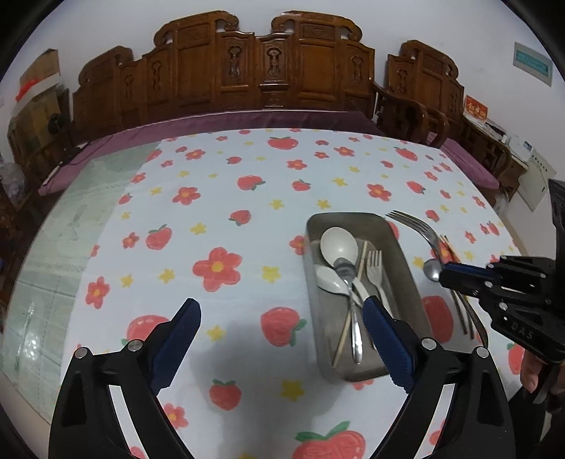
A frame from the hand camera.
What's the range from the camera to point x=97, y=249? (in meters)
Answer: Roughly 0.296 m.
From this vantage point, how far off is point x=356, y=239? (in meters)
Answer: Roughly 0.321 m.
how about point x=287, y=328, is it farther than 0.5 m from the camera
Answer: No.
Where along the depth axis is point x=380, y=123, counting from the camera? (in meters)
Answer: Roughly 0.951 m.
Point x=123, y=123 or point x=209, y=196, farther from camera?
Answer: Point x=123, y=123.
